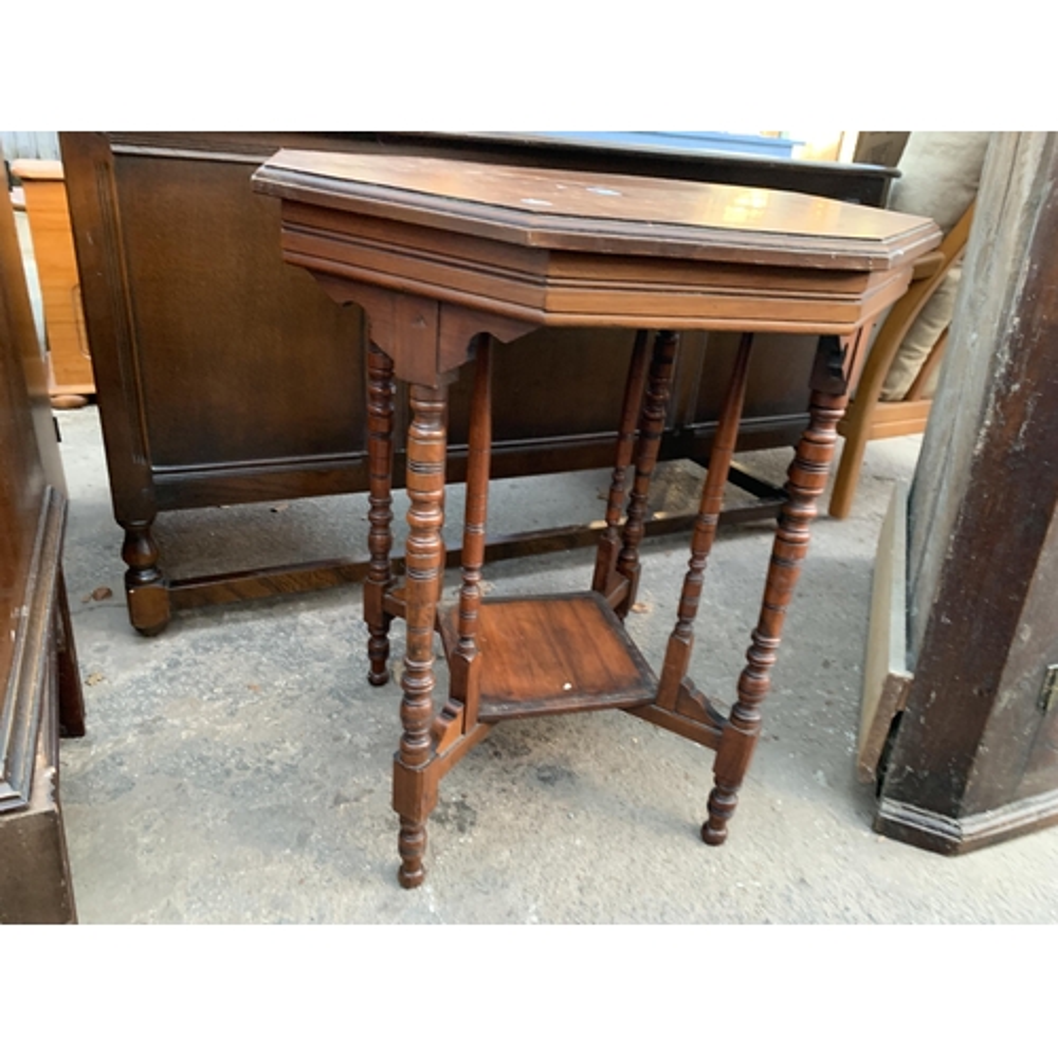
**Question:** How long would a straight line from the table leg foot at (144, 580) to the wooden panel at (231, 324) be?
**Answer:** Looks like 0.44 metres.

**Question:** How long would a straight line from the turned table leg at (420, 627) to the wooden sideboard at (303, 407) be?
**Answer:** Looks like 0.63 metres.

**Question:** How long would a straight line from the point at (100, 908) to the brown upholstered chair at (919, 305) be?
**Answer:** Looks like 1.89 metres.

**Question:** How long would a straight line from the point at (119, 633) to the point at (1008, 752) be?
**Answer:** Looks like 1.39 metres.

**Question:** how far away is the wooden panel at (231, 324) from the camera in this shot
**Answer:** 1.83 metres, roughly.

